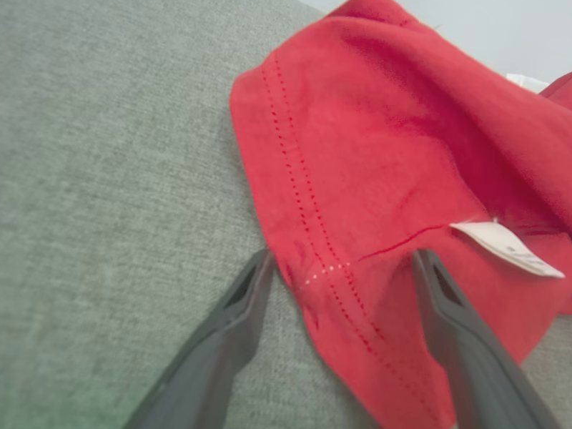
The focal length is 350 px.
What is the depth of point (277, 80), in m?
0.119
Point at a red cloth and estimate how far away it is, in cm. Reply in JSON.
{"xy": [400, 145], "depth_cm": 12.8}
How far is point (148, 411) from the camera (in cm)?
6.0
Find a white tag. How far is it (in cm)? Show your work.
Location: (489, 233)
Endpoints: (471, 222), (556, 277)
Apparent size = sqrt((556 - 471)^2 + (277 - 222)^2) = 101 px
Real size: about 3.4 cm
Distance = focal length * real size / apparent size = 350 * 3.4 / 101 = 11.8 cm
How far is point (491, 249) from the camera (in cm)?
11.3
